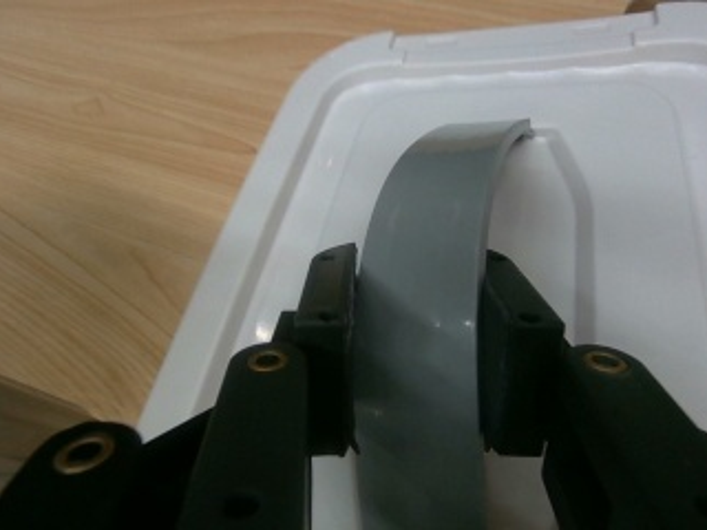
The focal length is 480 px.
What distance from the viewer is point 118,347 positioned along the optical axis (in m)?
0.170

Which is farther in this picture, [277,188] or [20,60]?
[20,60]

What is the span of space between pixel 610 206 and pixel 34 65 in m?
0.295

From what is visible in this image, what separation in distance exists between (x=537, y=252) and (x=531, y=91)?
7.0 centimetres

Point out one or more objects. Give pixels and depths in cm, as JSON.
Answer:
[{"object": "white lid", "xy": [668, 221], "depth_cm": 14.3}]

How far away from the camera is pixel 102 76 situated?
24.4cm

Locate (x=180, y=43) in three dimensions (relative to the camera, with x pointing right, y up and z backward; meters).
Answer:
(-0.087, 0.112, -0.242)

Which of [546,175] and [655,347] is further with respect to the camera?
[546,175]

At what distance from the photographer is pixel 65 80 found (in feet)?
0.822

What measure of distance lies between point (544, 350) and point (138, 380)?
138 mm

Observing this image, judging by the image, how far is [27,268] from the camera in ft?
0.646

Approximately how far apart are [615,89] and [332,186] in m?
0.105

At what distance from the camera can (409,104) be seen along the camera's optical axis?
18.4 cm

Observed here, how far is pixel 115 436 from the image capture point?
0.200 feet

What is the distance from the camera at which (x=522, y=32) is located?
0.180 metres

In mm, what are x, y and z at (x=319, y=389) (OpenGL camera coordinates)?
(-5, -20, -77)

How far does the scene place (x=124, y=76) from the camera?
0.240 meters

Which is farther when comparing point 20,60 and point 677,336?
point 20,60
